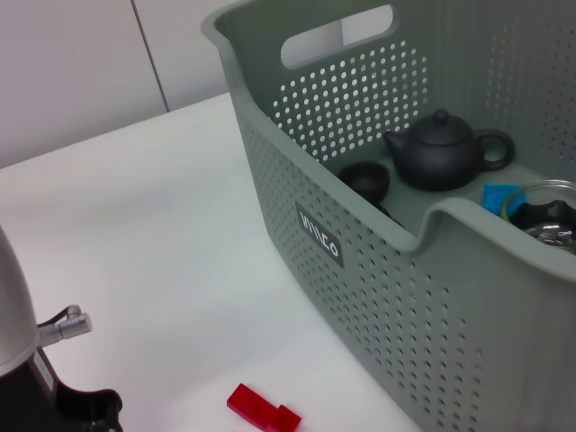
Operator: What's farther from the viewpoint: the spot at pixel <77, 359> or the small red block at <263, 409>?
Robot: the spot at pixel <77, 359>
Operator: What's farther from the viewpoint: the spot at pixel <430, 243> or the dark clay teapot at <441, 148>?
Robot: the dark clay teapot at <441, 148>
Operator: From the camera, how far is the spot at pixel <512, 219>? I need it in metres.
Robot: 0.447 metres
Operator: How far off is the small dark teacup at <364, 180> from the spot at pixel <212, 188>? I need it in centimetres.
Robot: 16.5 centimetres
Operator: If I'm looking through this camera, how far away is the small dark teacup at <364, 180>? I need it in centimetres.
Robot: 51.0 centimetres
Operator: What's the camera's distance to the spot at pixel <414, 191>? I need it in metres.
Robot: 0.517 metres
